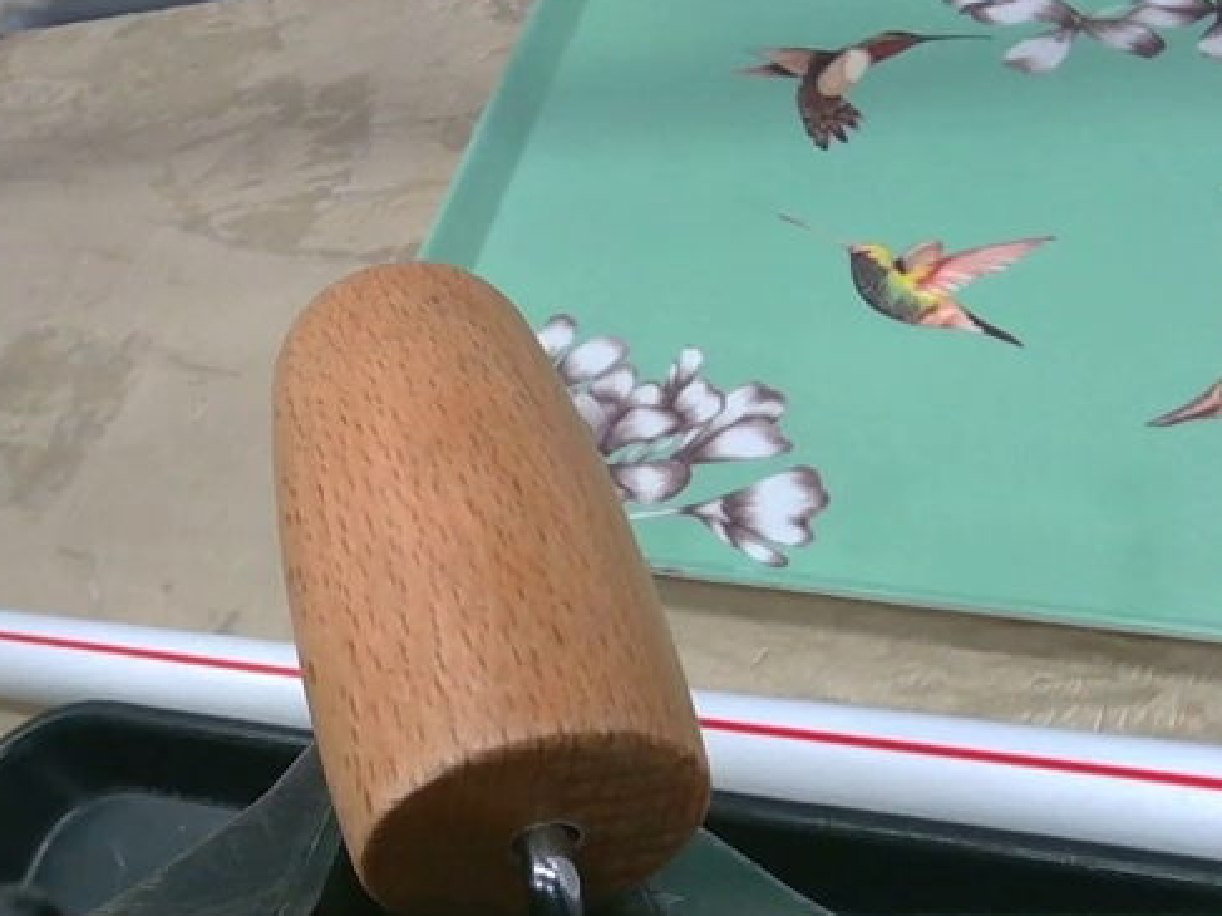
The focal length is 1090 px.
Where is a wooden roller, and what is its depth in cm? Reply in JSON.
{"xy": [480, 631], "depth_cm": 7.9}
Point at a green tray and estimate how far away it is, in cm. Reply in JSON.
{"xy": [1183, 116], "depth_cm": 30.5}
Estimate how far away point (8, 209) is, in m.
0.478
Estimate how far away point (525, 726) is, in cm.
7.4
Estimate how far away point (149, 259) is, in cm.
42.4
